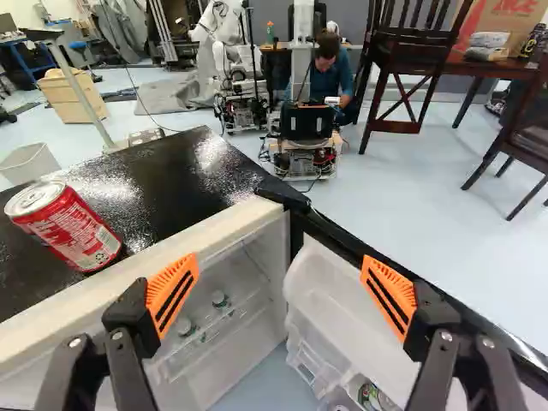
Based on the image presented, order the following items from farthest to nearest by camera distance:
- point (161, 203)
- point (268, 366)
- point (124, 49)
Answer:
point (124, 49) > point (268, 366) > point (161, 203)

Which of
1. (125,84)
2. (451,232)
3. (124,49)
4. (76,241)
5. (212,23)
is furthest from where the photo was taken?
(124,49)

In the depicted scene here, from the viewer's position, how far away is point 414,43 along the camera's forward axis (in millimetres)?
1306

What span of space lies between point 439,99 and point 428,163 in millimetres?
1796

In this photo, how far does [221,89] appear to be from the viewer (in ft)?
6.56

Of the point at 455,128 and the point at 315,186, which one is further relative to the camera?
the point at 455,128

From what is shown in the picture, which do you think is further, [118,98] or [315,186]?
[118,98]

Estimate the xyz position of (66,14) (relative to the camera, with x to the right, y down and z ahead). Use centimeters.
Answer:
(-531.5, -495.1, 460.1)

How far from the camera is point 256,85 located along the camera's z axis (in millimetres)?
1942

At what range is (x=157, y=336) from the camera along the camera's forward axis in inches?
4.62

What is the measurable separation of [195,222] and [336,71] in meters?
1.83

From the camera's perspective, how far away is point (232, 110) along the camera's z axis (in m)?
2.10

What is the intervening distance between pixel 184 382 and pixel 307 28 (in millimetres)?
1819

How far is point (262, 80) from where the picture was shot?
196.4 cm

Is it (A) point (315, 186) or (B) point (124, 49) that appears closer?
(A) point (315, 186)

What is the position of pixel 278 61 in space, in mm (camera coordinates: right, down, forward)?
(-33, -1862, 2453)

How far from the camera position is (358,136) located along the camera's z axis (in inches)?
86.02

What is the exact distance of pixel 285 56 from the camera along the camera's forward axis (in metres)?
2.41

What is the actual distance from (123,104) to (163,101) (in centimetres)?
84.1

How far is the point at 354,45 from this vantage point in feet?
8.07

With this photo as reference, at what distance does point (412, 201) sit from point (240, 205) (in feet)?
5.04

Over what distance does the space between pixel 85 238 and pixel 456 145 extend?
9.046 ft

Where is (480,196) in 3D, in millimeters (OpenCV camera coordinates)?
(1493, -133, 1491)
